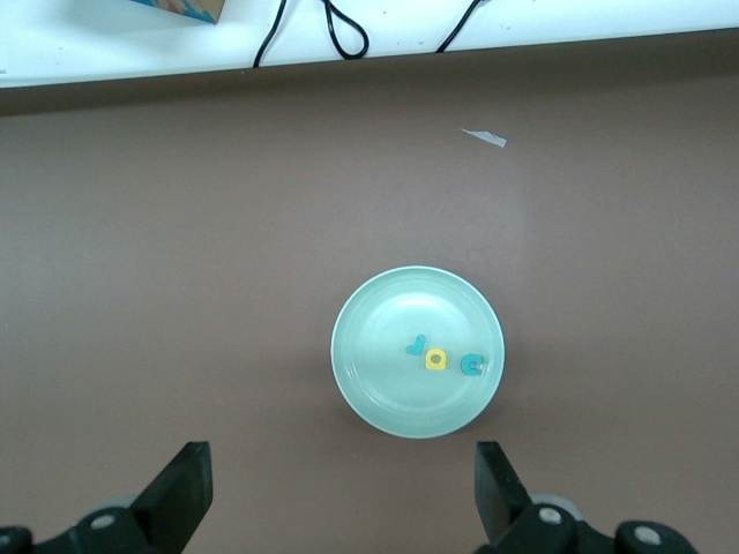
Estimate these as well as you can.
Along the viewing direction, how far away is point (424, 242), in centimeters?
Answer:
53.7 cm
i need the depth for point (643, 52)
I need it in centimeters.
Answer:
51.3 cm
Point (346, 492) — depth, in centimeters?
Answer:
54.2 cm
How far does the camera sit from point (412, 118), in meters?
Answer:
0.541 m
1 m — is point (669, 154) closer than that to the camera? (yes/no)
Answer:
yes
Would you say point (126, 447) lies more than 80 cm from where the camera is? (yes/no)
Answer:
no
